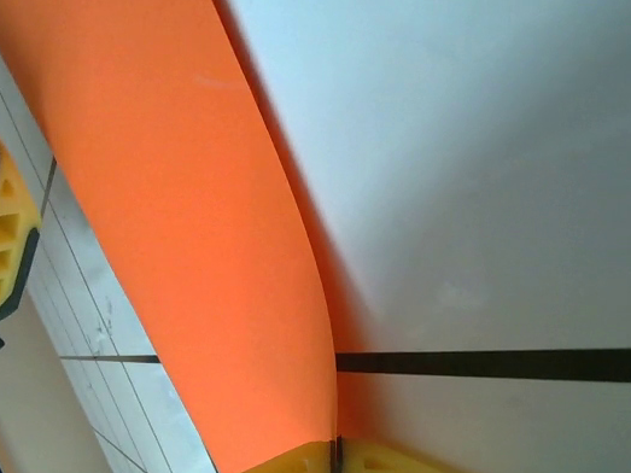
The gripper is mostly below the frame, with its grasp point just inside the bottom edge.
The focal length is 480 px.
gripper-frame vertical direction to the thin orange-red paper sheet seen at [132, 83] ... up
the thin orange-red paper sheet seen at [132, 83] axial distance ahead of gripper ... 4.7 centimeters
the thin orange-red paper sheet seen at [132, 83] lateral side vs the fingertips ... left
